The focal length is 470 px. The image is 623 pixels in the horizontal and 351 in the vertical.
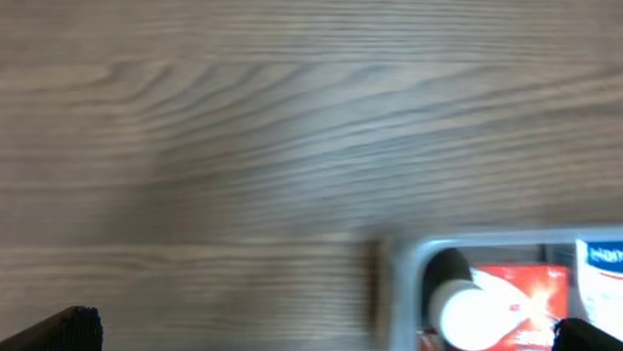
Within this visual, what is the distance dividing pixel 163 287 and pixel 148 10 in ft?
0.620

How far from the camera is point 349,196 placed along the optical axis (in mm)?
332

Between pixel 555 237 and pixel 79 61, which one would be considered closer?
pixel 79 61

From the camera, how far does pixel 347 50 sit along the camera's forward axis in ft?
1.084

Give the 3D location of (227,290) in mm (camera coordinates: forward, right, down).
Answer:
(328, -58, 79)

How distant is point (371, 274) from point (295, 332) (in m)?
0.066

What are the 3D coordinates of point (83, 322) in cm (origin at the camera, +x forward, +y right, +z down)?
(9.1, -4.3, 2.8)

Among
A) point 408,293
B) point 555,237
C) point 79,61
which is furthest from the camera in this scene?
point 555,237

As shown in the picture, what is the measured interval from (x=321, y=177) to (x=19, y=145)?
0.666ft

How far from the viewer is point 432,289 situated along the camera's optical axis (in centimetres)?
23.9

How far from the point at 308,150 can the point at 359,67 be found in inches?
2.70

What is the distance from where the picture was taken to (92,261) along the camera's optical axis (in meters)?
0.322

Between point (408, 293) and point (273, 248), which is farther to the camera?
point (273, 248)

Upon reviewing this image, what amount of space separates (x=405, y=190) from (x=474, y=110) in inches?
3.01

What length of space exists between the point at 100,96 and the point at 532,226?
0.318 meters

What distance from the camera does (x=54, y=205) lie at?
31.9cm

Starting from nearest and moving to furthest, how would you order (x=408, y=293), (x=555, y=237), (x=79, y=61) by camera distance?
(x=408, y=293), (x=79, y=61), (x=555, y=237)

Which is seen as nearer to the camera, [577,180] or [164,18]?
[164,18]

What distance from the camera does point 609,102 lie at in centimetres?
34.4

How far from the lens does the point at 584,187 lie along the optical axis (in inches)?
13.52

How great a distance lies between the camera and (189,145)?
324 millimetres

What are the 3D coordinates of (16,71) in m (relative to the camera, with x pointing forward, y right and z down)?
(0.317, -0.196, -0.069)

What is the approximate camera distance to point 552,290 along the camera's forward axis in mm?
302
